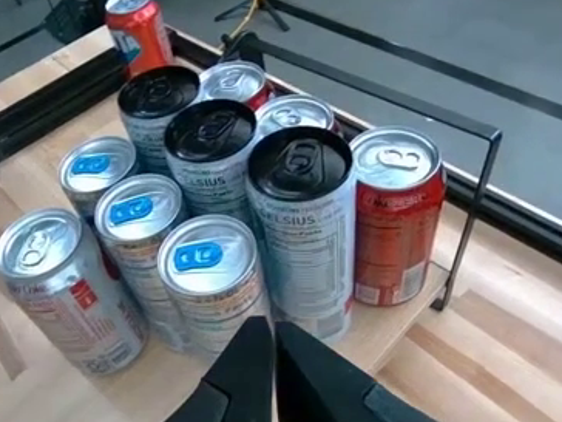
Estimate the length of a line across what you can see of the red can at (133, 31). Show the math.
Actual span ≈ 6.3 cm
Edge pixels: (113, 38), (163, 22)
Span in pixels = √((163 − 113)² + (38 − 22)²) = 52 px
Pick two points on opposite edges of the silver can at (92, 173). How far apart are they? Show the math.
Actual span ≈ 5.3 cm
Edge pixels: (70, 199), (123, 139)
Span in pixels = √((123 − 70)² + (199 − 139)²) = 80 px
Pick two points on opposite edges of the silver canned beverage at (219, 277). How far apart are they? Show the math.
Actual span ≈ 4.7 cm
Edge pixels: (173, 301), (258, 259)
Span in pixels = √((258 − 173)² + (301 − 259)²) = 95 px
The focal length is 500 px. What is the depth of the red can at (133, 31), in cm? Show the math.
Depth = focal length × actual span ÷ span in pixels = 500 × 6.3 ÷ 52 = 60.6 cm
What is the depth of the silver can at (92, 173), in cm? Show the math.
Depth = focal length × actual span ÷ span in pixels = 500 × 5.3 ÷ 80 = 33.1 cm
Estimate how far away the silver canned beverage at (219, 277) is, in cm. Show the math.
Depth = focal length × actual span ÷ span in pixels = 500 × 4.7 ÷ 95 = 24.7 cm
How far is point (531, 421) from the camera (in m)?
0.346
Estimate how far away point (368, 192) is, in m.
0.284
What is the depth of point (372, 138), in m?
0.307
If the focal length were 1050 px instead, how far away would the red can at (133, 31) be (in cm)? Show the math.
Depth = focal length × actual span ÷ span in pixels = 1050 × 6.3 ÷ 52 = 127.2 cm
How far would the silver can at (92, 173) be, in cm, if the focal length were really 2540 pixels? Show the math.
Depth = focal length × actual span ÷ span in pixels = 2540 × 5.3 ÷ 80 = 168.3 cm
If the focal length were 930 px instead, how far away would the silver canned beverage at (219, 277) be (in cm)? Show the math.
Depth = focal length × actual span ÷ span in pixels = 930 × 4.7 ÷ 95 = 46.0 cm
